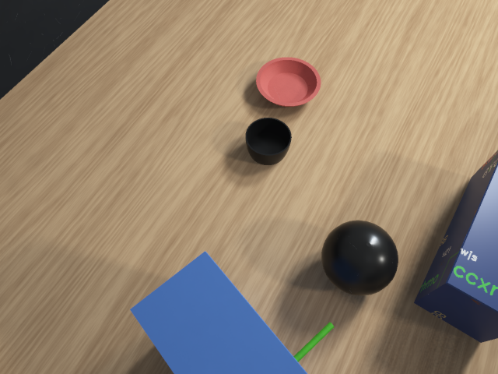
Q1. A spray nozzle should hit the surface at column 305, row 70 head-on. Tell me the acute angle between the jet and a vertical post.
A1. 52 deg

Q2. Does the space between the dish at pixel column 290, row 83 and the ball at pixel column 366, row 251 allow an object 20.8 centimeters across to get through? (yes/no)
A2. no

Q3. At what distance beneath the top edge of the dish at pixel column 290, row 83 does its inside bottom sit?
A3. 1.0 centimeters

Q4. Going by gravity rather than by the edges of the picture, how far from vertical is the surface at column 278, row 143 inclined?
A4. 90 deg

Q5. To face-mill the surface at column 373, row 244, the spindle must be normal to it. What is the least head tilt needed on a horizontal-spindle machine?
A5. 82 deg

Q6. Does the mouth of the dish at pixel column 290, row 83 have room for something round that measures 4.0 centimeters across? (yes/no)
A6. yes

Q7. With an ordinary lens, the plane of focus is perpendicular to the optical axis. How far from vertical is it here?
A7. 62 deg

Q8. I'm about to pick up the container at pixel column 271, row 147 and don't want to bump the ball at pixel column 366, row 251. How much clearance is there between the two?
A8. 8.6 centimeters

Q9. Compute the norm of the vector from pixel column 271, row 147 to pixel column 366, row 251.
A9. 14.7 centimeters

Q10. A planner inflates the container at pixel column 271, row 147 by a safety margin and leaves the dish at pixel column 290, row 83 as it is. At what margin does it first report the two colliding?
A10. 2.4 centimeters

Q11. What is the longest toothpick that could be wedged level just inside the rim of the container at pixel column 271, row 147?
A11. 4.0 centimeters

